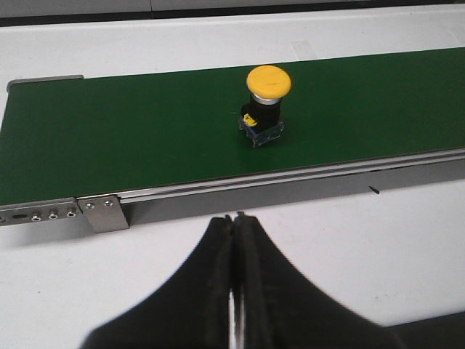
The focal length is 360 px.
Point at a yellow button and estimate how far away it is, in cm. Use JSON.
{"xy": [269, 81], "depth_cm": 30.7}
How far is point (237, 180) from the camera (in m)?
0.335
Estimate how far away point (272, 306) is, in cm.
6.8
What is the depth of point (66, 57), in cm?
50.6
